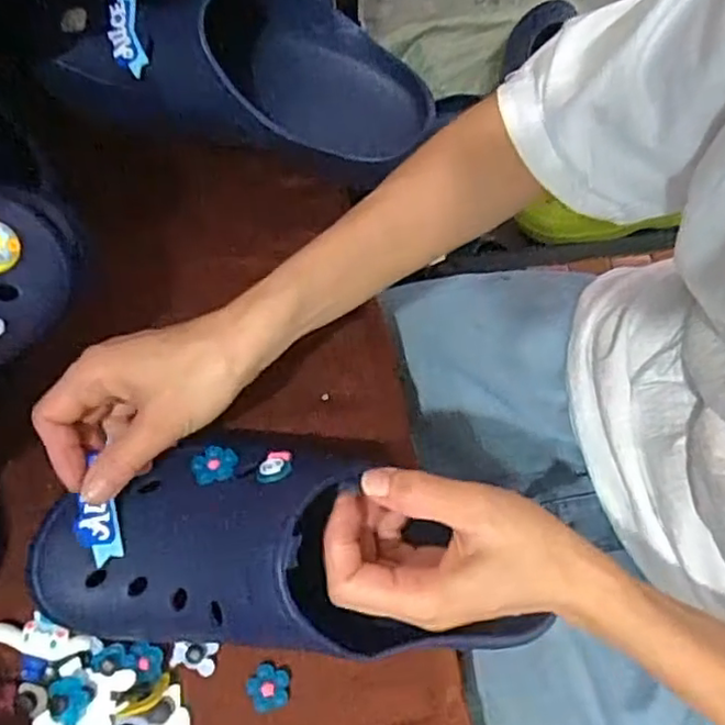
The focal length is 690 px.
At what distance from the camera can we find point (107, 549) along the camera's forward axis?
13.99 inches

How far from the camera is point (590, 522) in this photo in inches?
19.60

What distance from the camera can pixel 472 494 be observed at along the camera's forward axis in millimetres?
311

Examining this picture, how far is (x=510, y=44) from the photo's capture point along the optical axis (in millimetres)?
1044

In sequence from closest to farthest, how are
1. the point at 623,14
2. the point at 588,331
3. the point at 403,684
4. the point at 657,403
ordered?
the point at 623,14 < the point at 403,684 < the point at 657,403 < the point at 588,331

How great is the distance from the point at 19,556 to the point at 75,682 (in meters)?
0.09

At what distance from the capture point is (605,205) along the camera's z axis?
427mm

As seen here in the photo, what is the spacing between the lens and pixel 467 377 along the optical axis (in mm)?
551

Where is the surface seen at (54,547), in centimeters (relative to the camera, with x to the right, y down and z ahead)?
(-16.4, 9.9, 36.6)

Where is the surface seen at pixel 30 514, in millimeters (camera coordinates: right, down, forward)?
(-206, 95, 427)

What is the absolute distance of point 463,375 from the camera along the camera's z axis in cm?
55.2

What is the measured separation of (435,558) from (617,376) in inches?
8.28

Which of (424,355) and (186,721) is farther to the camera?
(424,355)

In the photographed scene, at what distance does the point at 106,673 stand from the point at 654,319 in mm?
418

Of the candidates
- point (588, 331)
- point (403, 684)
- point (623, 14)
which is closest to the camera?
point (623, 14)

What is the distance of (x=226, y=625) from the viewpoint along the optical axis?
0.35m

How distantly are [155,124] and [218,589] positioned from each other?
32.1 centimetres

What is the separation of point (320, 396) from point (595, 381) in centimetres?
20.0

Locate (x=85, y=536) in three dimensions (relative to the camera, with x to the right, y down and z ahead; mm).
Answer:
(-144, 90, 356)

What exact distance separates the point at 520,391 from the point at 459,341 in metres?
0.06

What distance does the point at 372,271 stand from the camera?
37.9cm

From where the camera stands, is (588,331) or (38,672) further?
(588,331)

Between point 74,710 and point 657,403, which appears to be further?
point 657,403
